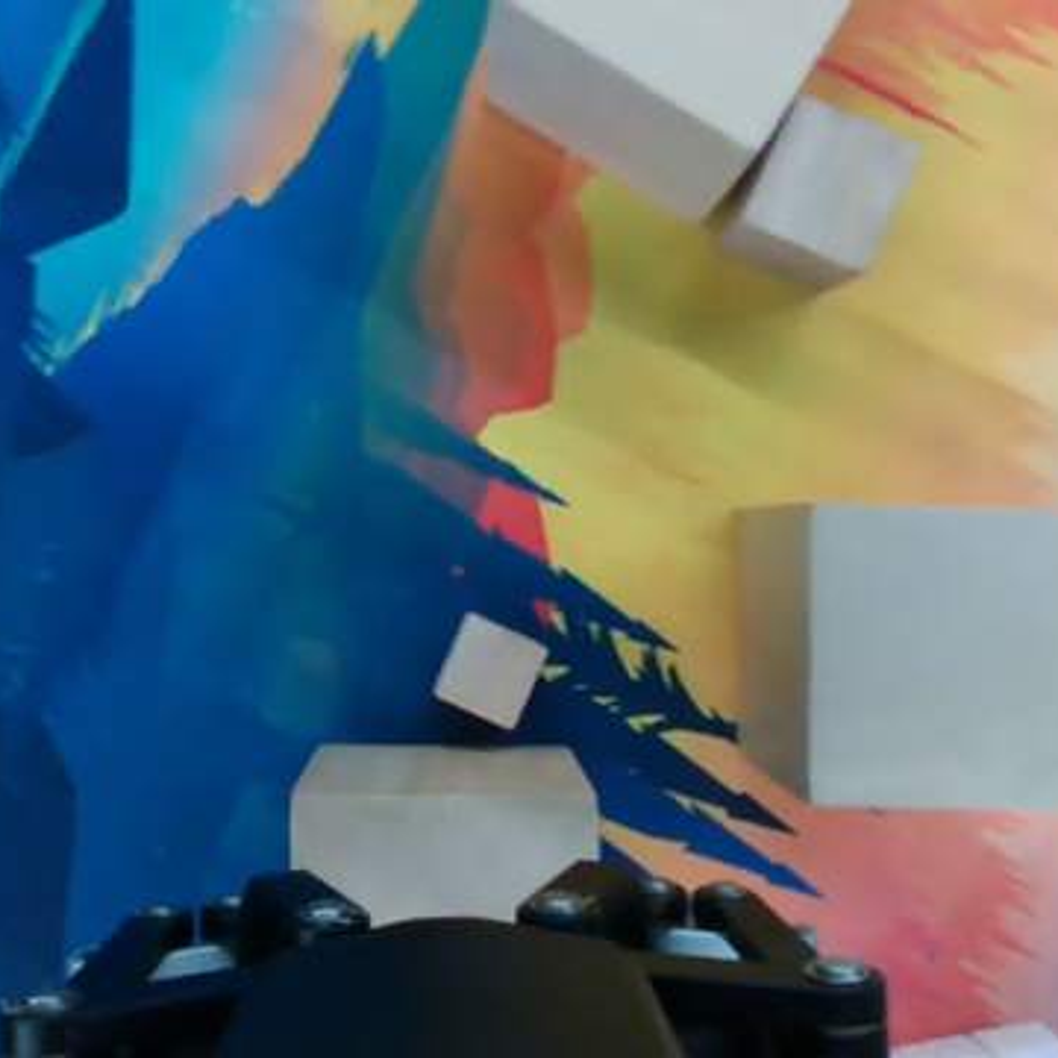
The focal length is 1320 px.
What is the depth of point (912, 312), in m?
0.319
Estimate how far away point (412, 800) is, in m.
0.243
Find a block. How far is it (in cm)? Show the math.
Location: (921, 606)
Endpoints: (918, 805), (926, 508)
Span in pixels = sqrt((926 - 918)^2 + (805 - 508)^2) = 297 px
True span: about 5.8 cm
Depth = focal length * true span / span in pixels = 1320 * 5.8 / 297 = 25.8 cm
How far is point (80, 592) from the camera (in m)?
0.318
